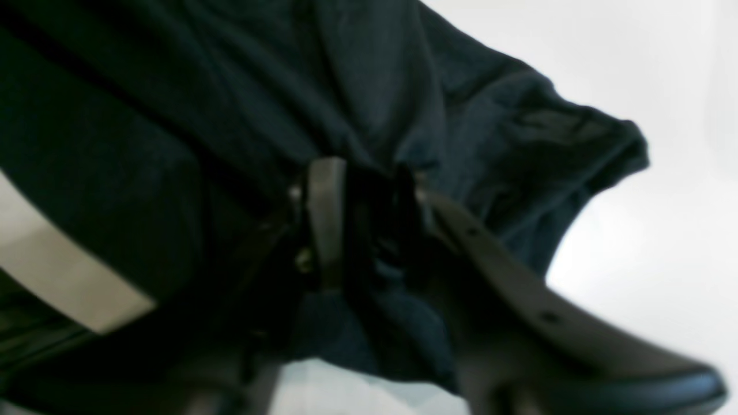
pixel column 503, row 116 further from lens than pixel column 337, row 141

yes

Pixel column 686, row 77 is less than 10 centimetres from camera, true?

no

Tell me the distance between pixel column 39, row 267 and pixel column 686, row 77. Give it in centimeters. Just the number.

35.3

